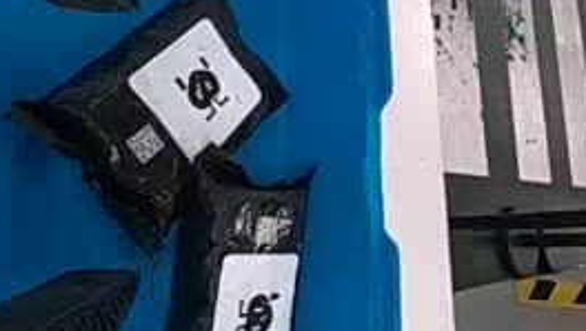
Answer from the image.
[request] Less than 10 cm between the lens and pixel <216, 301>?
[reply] Nope.
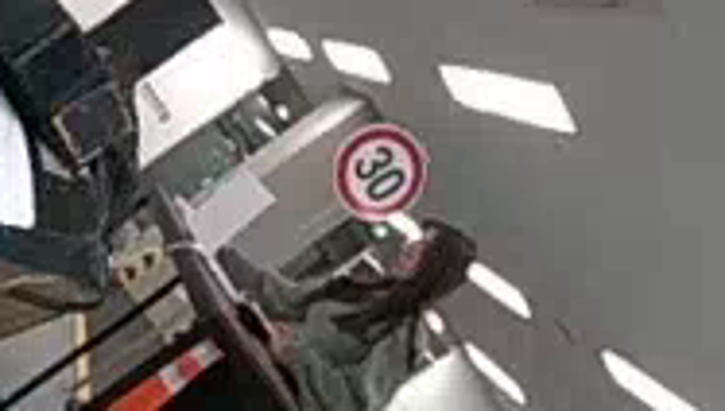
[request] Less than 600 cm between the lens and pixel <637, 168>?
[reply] Yep.
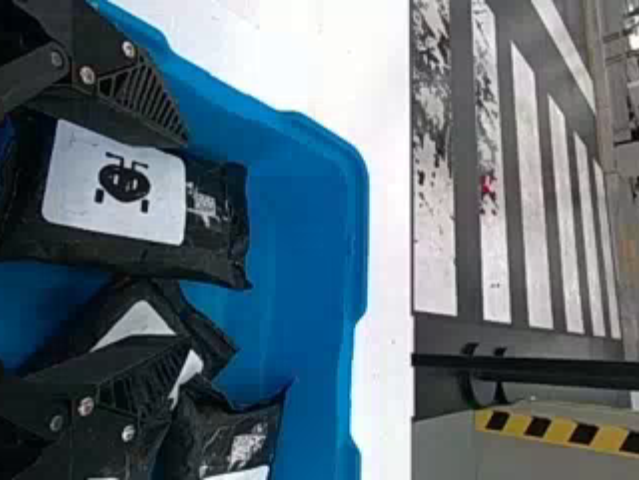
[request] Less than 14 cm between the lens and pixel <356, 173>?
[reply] Nope.
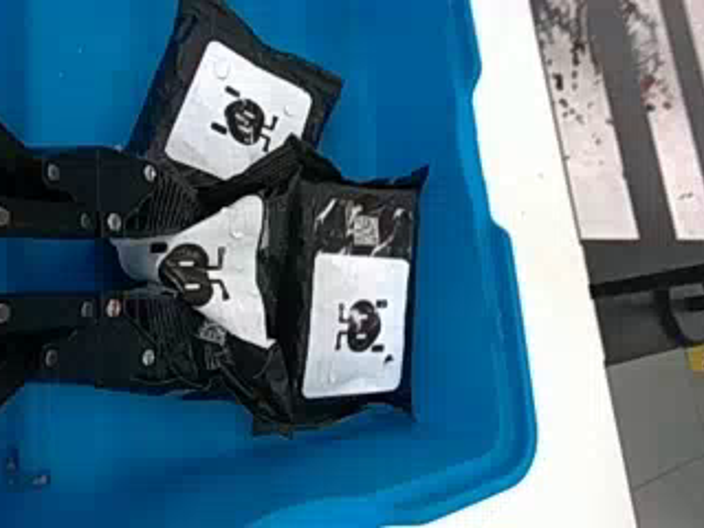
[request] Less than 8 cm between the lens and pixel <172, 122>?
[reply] Nope.
